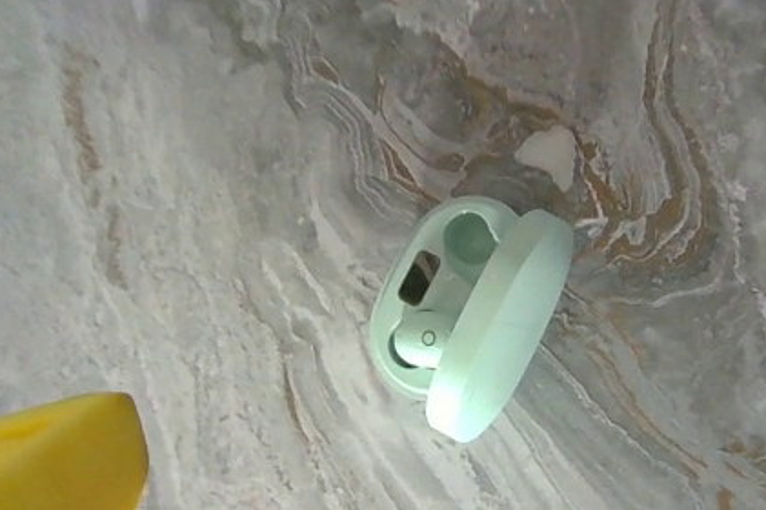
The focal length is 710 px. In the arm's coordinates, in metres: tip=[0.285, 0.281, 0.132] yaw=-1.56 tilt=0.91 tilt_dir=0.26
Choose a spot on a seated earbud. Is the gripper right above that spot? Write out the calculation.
Seated earbud: at (421, 341)
Spot straight below the gripper: (618, 450)
Gap right in the picture ≈ -0.047 m
Gap up in the picture ≈ 0.028 m
Picture right, in the arm's axes = (cos(yaw), sin(yaw)) = (cos(-1.56), sin(-1.56)) = (0.011, -1.000)
Picture up, in the arm's axes = (-sin(yaw), cos(yaw)) = (1.000, 0.011)
Move = gap right * picture right + gap up * picture up = -0.047 * (0.011, -1.000) + 0.028 * (1.000, 0.011) = (0.027, 0.047) m
Target = tip + move = (0.285, 0.281) + (0.027, 0.047) = (0.312, 0.328) m
Length of the move = sqrt(0.027^2 + 0.047^2) = 0.054 m
Lined up (within 0.02 m)? 0.054 >= 0.02, so no
